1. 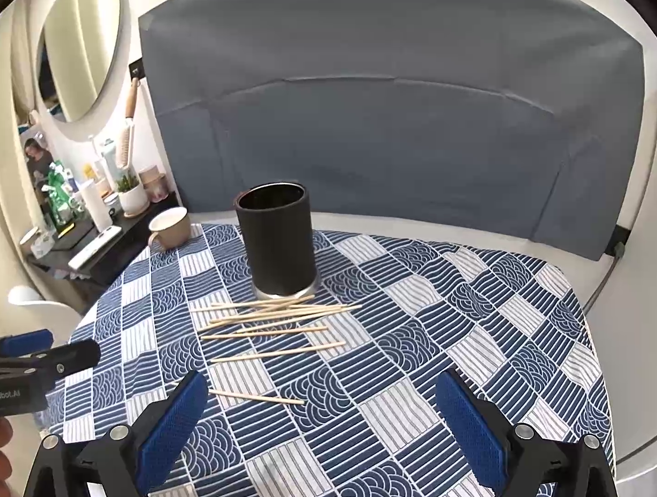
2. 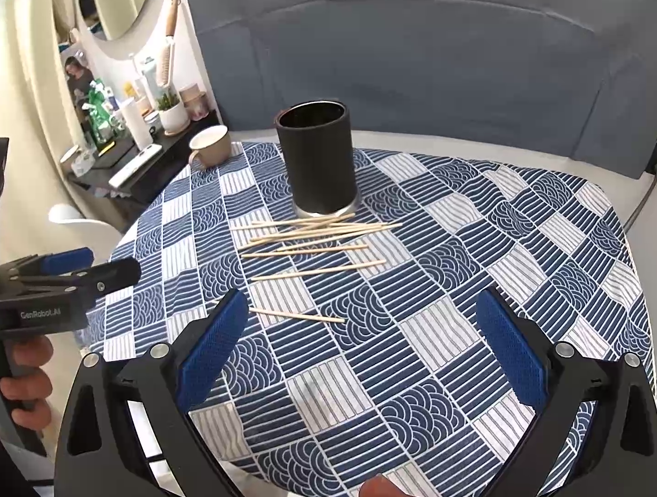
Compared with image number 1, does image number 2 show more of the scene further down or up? down
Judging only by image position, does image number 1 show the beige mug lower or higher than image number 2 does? lower
